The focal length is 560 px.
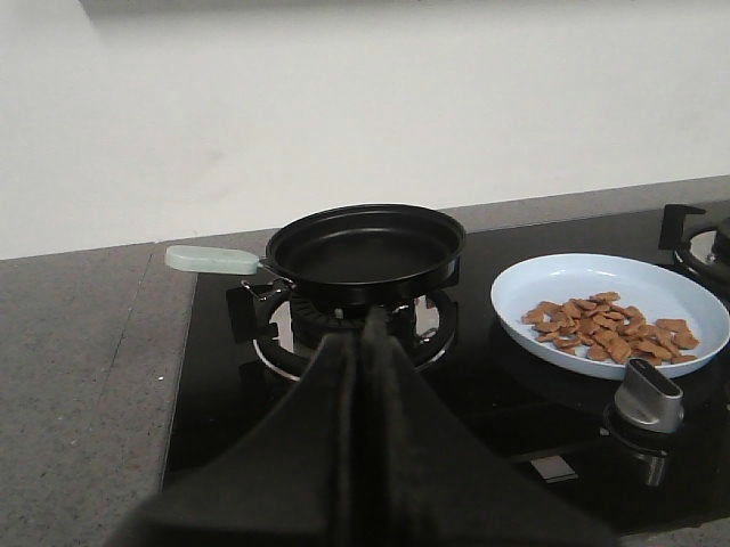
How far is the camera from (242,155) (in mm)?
691

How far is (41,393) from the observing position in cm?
44.4

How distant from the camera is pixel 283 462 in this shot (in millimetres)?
69

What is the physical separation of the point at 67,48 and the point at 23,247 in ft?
0.813

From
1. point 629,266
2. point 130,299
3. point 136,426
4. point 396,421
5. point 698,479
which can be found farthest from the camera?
point 130,299

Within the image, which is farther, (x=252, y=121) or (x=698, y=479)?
(x=252, y=121)

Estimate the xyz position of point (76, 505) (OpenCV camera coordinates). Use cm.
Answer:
(-17.6, 15.7, 34.3)

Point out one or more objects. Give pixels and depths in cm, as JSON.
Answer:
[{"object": "pale handle", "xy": [211, 261], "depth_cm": 38.2}, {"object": "plate", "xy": [548, 280], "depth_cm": 54.1}]

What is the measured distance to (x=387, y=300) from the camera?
405mm

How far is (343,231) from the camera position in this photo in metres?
0.533

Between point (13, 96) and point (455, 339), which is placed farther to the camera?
point (13, 96)

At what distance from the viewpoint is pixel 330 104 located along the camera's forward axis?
685mm

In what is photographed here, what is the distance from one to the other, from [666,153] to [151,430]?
76.4 cm

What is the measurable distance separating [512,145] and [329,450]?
0.733 metres

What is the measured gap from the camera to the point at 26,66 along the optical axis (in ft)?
1.978

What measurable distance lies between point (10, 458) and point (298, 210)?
43.2cm

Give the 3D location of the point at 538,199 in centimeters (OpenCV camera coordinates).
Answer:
(24.4, -6.8, 79.3)

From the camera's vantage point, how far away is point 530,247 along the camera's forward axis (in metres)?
0.642
